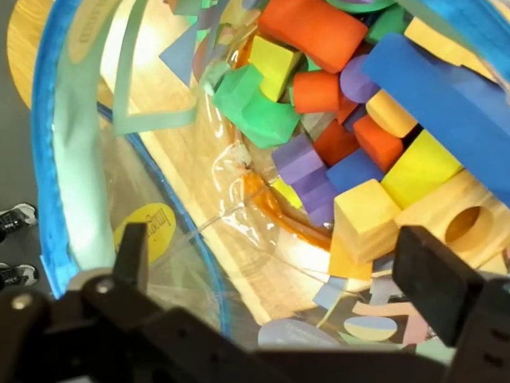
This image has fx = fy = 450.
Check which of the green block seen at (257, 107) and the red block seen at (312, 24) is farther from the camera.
the green block
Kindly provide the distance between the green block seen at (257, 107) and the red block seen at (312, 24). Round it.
approx. 11 cm
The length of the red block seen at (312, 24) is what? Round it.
approx. 8 cm
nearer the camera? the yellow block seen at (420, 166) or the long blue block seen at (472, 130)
the long blue block
